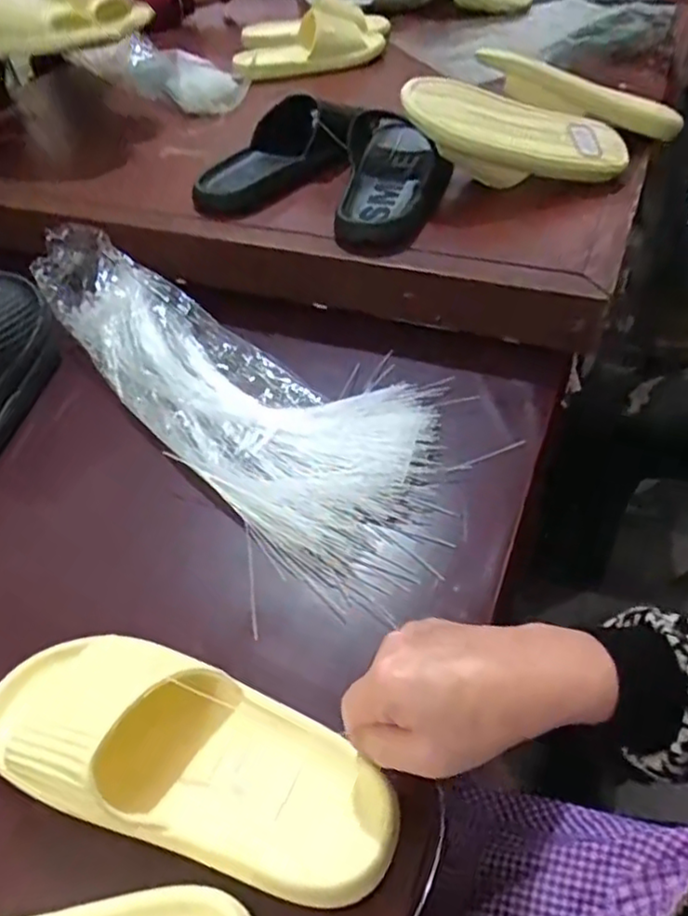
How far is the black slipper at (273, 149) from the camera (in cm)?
75.2
